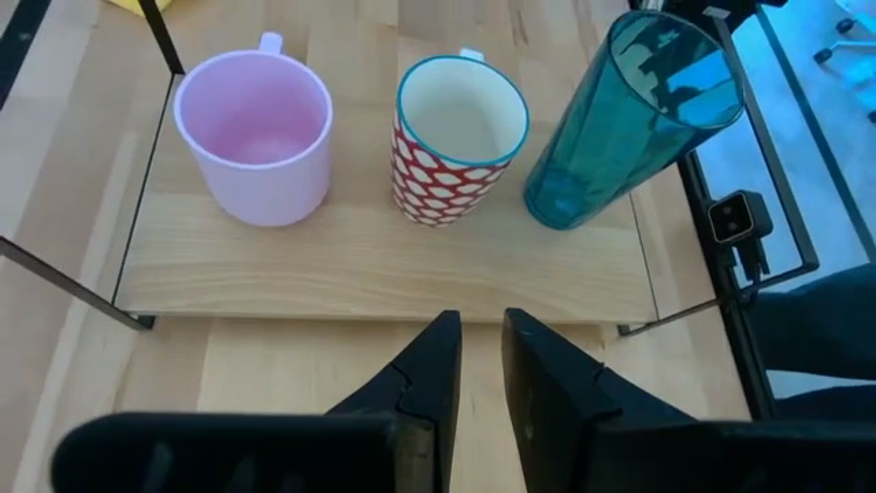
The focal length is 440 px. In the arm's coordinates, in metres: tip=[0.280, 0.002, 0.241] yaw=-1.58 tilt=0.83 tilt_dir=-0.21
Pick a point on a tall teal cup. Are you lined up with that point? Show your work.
Tall teal cup: pixel (615, 123)
Where the gripper would land, going straight down: (383, 423)
Error right in the image ≈ 0.113 m
Error up in the image ≈ 0.156 m
Image right, in the arm's axes = (cos(yaw), sin(yaw)) = (cos(-1.58), sin(-1.58)) = (-0.009, -1.000)
Image up, in the arm's axes = (-sin(yaw), cos(yaw)) = (1.000, -0.009)
Move = error right · image right + error up · image up = 0.113 · (-0.009, -1.000) + 0.156 · (1.000, -0.009) = (0.155, -0.114) m
Target = tip + move = (0.280, 0.002) + (0.155, -0.114) = (0.435, -0.112) m
Distance to move = √(0.155² + (-0.114)²) = 0.192 m
Lined up (within 0.02 m)? 0.192 ≥ 0.02, so no
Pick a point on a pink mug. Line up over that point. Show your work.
Pink mug: pixel (262, 130)
Where the gripper would land, going straight down: (383, 423)
Error right in the image ≈ -0.108 m
Error up in the image ≈ 0.190 m
Image right, in the arm's axes = (cos(yaw), sin(yaw)) = (cos(-1.58), sin(-1.58)) = (-0.009, -1.000)
Image up, in the arm's axes = (-sin(yaw), cos(yaw)) = (1.000, -0.009)
Move = error right · image right + error up · image up = -0.108 · (-0.009, -1.000) + 0.190 · (1.000, -0.009) = (0.191, 0.106) m
Target = tip + move = (0.280, 0.002) + (0.191, 0.106) = (0.471, 0.108) m
Distance to move = √(0.191² + 0.106²) = 0.218 m
Already lined up (within 0.02 m)? 0.218 ≥ 0.02, so no
